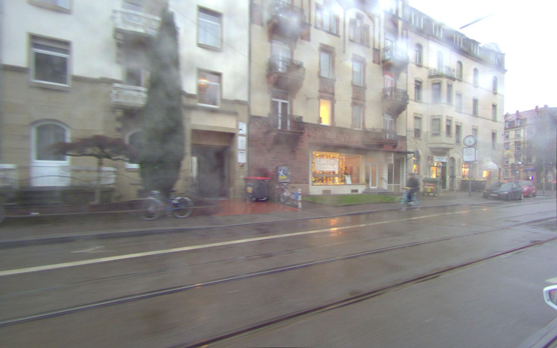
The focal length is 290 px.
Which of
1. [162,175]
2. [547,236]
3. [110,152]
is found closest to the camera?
[547,236]

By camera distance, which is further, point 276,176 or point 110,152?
point 276,176

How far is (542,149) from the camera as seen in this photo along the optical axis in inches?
1931

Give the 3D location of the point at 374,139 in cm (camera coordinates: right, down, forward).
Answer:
(777, -292, 2371)

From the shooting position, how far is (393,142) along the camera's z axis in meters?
25.0

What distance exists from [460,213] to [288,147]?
36.3 ft

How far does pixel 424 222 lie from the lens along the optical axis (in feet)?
31.6

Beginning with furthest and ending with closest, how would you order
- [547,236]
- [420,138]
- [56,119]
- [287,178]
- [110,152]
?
[420,138]
[287,178]
[56,119]
[110,152]
[547,236]

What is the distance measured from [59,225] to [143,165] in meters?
3.08

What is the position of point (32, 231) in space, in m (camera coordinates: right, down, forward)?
(-6.16, 1.32, 7.10)

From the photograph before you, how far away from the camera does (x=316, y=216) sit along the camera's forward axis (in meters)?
11.6

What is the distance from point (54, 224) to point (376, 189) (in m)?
21.5

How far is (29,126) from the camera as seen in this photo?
12.7 metres

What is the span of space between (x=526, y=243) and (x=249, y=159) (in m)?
14.2

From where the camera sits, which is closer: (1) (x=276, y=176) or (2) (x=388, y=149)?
(1) (x=276, y=176)

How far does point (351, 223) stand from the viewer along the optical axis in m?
9.63

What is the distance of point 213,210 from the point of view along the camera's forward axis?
1110 cm

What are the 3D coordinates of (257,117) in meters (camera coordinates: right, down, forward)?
(-1.49, -3.69, 18.57)

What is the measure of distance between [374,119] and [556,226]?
17.0m

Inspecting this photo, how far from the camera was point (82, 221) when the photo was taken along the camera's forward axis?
28.0 feet

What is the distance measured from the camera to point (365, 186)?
2494 centimetres

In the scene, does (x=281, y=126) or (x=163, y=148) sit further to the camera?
(x=281, y=126)

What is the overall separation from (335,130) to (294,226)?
10553mm
